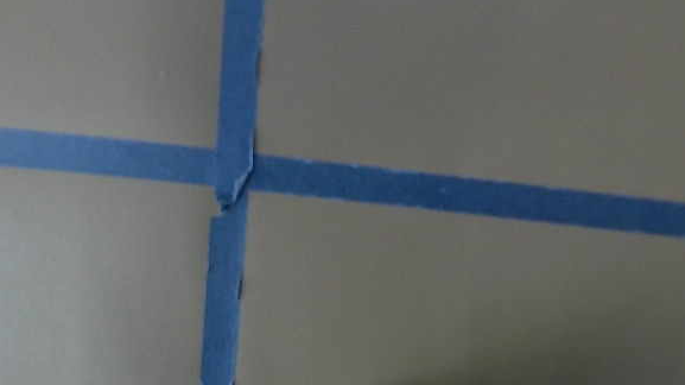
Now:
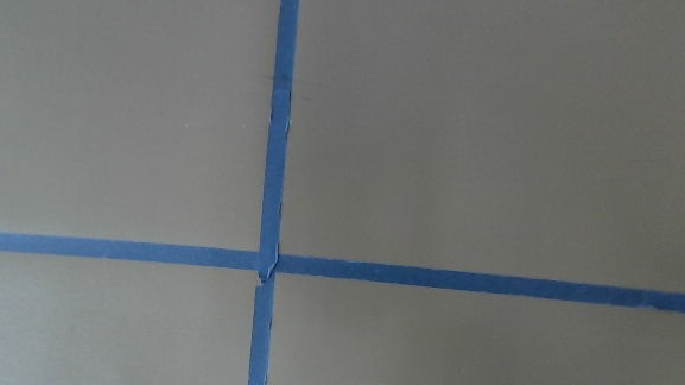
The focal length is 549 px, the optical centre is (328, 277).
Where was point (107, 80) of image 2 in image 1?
out of view
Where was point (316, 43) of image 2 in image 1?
out of view
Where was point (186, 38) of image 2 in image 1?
out of view
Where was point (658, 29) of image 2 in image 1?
out of view
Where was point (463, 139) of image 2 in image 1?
out of view
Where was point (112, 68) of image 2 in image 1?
out of view
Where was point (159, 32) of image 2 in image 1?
out of view
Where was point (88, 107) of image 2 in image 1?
out of view
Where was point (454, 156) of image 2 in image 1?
out of view
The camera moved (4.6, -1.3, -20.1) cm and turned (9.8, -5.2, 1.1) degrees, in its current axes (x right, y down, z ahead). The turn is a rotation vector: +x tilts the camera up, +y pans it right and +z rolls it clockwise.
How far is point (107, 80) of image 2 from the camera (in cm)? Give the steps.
Match in image 1: out of view, so can't triangulate
Depth: about 28.9 cm
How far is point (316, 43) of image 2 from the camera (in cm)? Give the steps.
Match in image 1: out of view, so can't triangulate
Depth: about 28.3 cm
